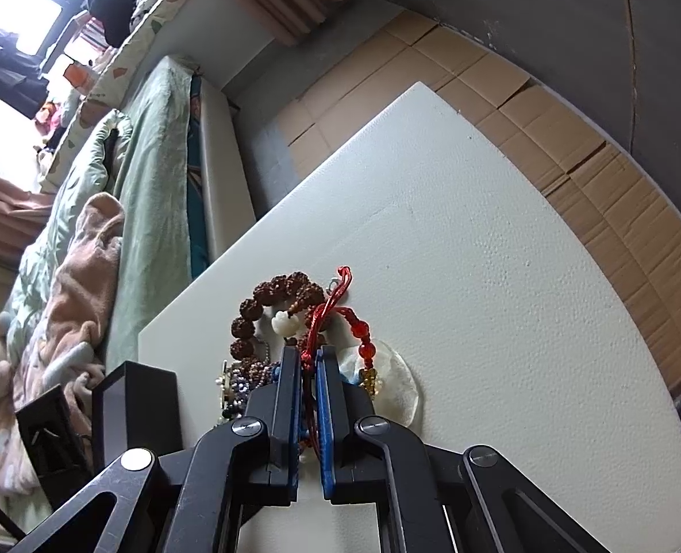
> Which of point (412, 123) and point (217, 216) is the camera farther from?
point (217, 216)
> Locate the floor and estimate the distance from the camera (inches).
(587, 171), 21.3 inches
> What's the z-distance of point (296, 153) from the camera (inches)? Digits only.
43.3
